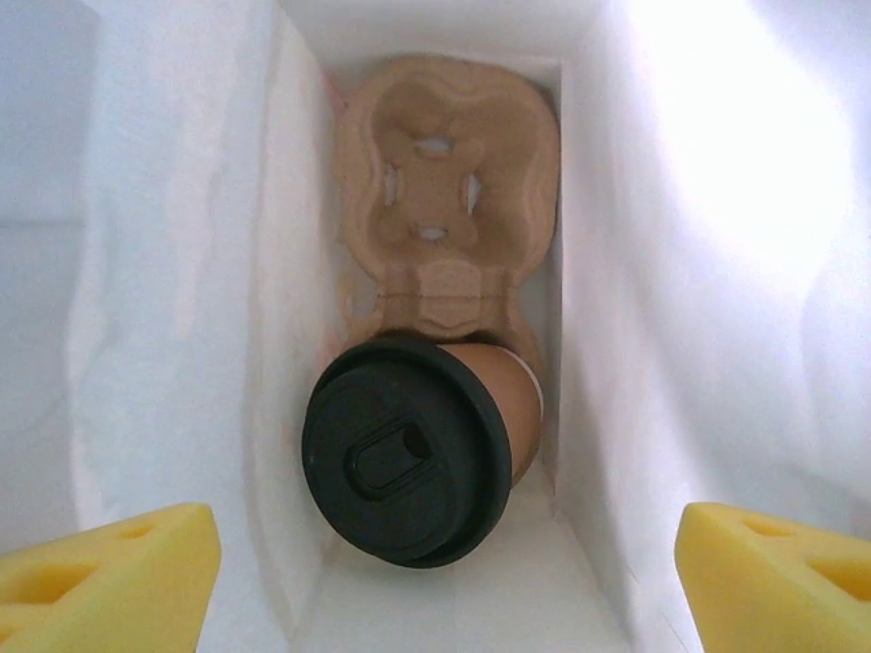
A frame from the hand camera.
### Moving at the same steady speed straight from the camera, which could the gripper reach first, the pulp cup carrier at <441, 204> or the takeout coffee at <408, 455>?
The takeout coffee

### Turn the image upside down: which of the takeout coffee at <408, 455> or the pulp cup carrier at <441, 204> would now appear higher?
The takeout coffee

